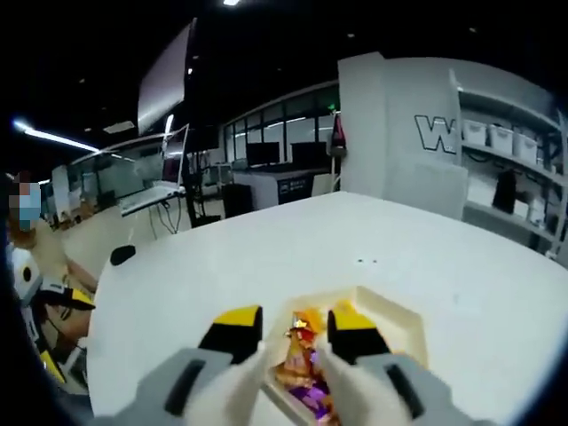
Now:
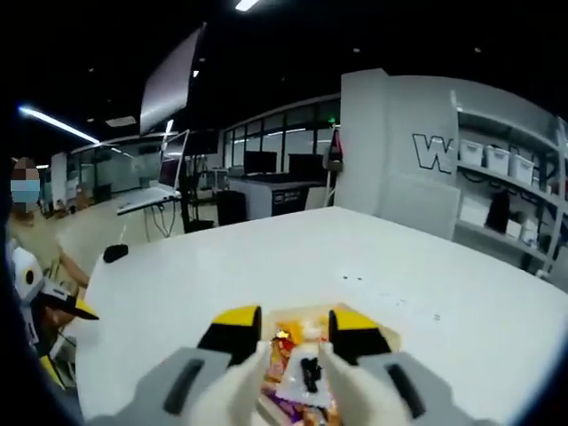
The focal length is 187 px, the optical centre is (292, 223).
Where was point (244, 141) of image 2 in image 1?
[245, 134]
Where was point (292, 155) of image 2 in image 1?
[294, 144]
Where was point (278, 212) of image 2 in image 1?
[284, 201]
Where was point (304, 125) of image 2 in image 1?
[305, 114]
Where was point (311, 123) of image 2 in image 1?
[312, 111]
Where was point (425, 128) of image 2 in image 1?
[426, 109]
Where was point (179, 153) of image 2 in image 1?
[180, 151]
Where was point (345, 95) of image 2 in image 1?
[343, 81]
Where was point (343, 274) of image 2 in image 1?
[357, 258]
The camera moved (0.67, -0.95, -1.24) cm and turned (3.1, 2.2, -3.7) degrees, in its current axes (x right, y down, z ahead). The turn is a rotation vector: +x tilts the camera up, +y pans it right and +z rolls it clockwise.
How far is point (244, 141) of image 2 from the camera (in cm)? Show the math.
In image 1: (245, 134)
Lens distortion: too large to triangulate
Estimated depth ~ 476.3 cm
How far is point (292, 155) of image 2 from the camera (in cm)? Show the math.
In image 1: (294, 144)
Lens distortion: small
Corrected for the turn = (294, 144) rotated by (-3.1, -2.2, 3.7) degrees = (292, 156)
Disparity in y = 156 - 155 = 1 px, too small to triangulate
Estimated depth ~ 360.3 cm
